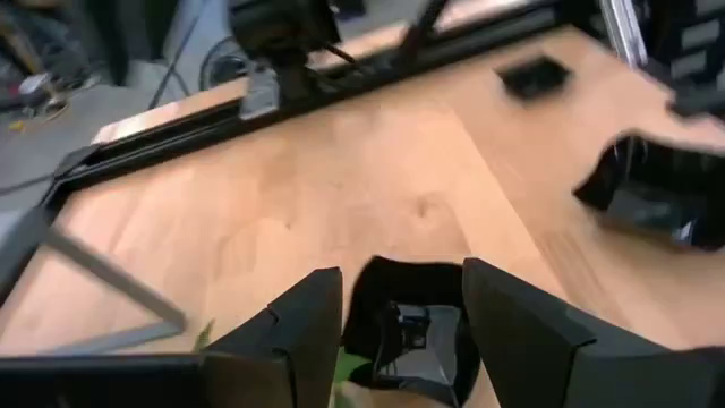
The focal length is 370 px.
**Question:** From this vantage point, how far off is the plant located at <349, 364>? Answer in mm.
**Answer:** about 250 millimeters

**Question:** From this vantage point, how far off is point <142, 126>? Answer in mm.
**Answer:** about 609 millimeters

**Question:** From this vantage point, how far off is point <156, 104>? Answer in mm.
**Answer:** about 2747 millimeters

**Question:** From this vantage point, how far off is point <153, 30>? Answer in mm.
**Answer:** about 177 millimeters

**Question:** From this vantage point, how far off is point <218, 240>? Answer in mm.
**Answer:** about 381 millimeters

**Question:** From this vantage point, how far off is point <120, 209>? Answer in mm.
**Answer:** about 465 millimeters

